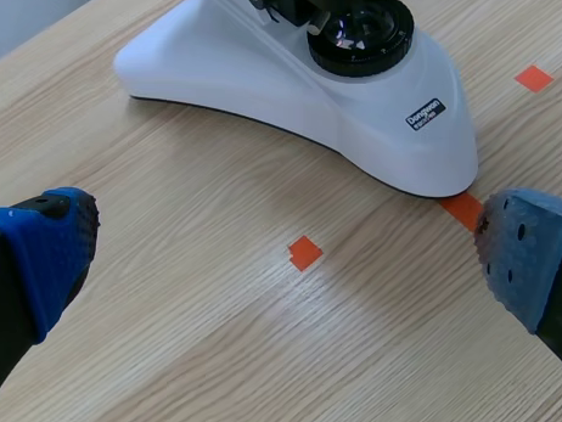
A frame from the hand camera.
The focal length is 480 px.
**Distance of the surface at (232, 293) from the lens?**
roughly 12.4 inches

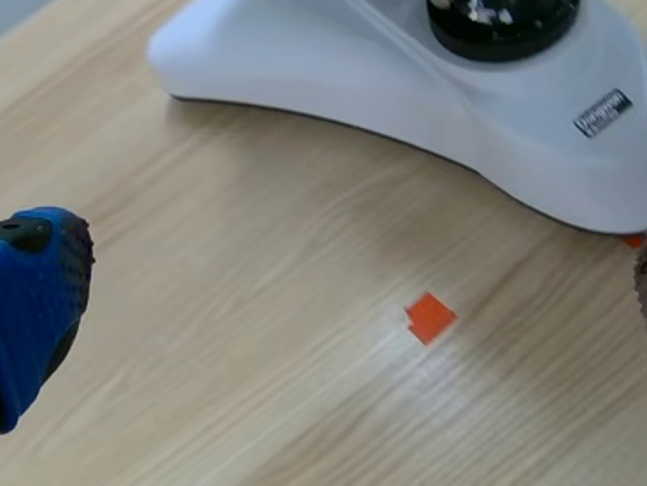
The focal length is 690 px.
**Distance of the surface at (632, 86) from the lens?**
roughly 11.3 inches

